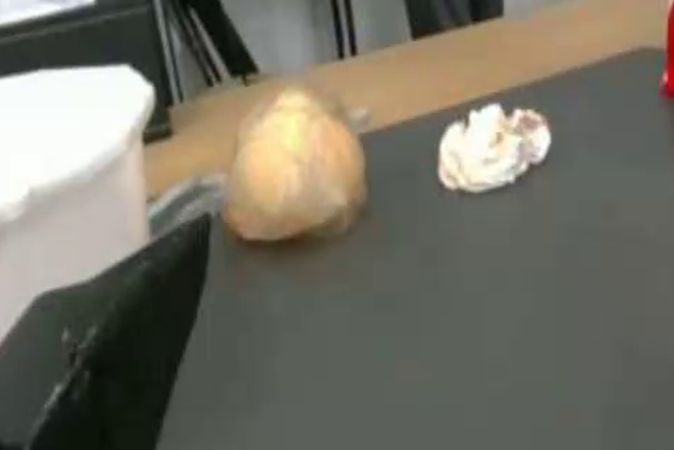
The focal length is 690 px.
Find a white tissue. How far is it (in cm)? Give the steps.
Location: (487, 148)
Opposite edges: (440, 148), (548, 148)
Size in the image = 548 - 440 = 108 px
Actual size ≈ 6.7 cm
Distance = focal length · actual size / size in the image = 690 · 6.7 / 108 = 42.8 cm
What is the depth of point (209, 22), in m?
2.37
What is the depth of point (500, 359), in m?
0.27
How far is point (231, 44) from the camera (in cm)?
229.7
